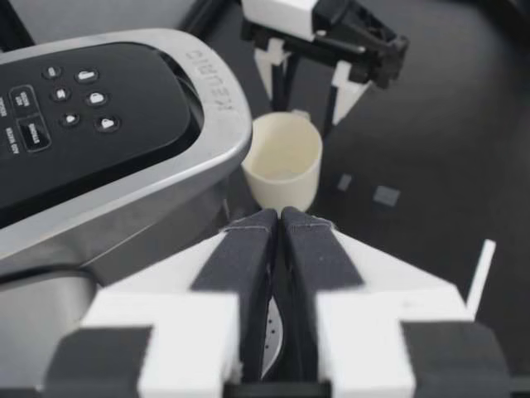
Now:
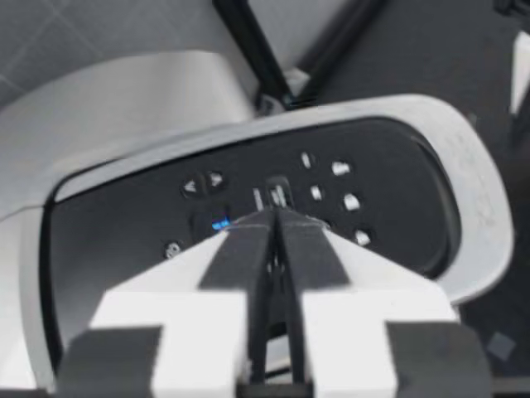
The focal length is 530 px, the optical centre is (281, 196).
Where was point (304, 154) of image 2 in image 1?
[50, 68]
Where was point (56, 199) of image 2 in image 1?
out of view
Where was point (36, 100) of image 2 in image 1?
out of view
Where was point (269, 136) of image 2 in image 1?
[16, 60]
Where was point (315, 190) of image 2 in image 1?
[59, 92]
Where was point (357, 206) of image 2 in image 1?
[102, 101]
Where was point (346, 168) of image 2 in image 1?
[91, 75]
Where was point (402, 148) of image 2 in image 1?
[145, 59]
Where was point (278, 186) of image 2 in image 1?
[22, 92]
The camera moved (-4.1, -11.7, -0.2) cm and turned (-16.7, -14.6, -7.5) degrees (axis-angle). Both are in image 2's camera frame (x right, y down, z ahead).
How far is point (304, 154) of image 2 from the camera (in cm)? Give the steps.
Match in image 1: (50, 68)
Lens distortion: small
Corrected for the turn = (50, 68) rotated by (16.7, 14.6, 7.5) degrees = (209, -120)
Disparity in y = -120 - 154 = -274 px
Pixels from centre = -120 - 196 = -316 px
Depth = (focal length * move down - pixels from centre * move ahead) / disparity = (530 * (-11.7) - (-316) * (-0.2)) / (-274) = (-6201 - 63.2) / (-274) = -6264.2 / (-274) = 22.9 cm
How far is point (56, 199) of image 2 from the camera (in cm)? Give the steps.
Match in image 1: out of view, so can't triangulate
Depth ~ 25.7 cm
